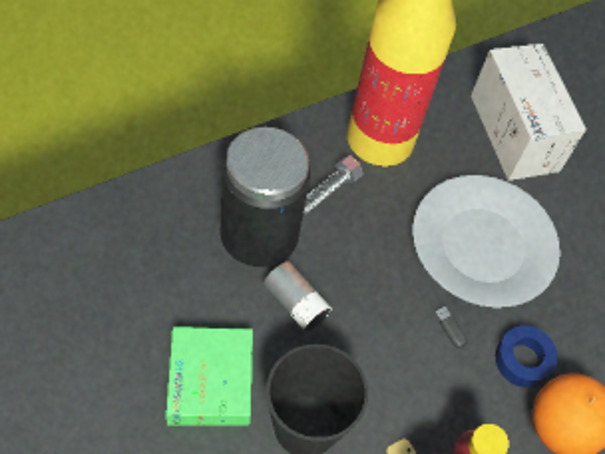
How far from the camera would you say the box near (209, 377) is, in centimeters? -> 77 cm.
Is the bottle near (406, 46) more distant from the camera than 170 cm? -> No.
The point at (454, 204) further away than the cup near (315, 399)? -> Yes.
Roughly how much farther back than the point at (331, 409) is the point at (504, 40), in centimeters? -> 27 cm.
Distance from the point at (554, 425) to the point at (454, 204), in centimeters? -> 27 cm.
